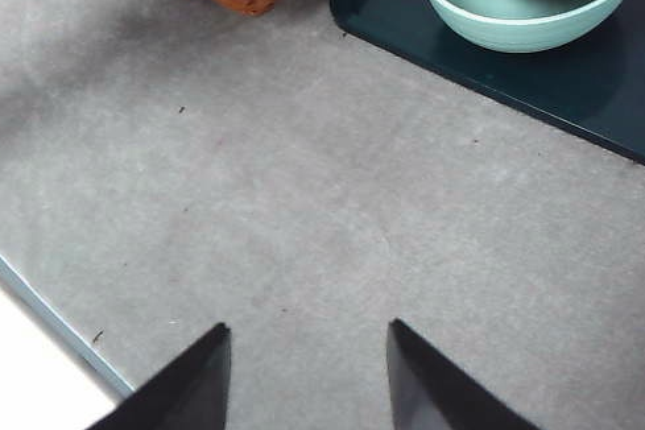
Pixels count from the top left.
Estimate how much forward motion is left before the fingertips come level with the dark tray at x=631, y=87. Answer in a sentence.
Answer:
Along the gripper's pointing direction, the dark tray at x=631, y=87 lies ahead of the fingertips by 21.5cm.
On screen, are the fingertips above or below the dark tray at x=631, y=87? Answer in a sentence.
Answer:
In the image, the fingertips are below the dark tray at x=631, y=87.
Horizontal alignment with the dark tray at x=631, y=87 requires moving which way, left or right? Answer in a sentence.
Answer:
To bring the tool in line with the dark tray at x=631, y=87, nudge it right.
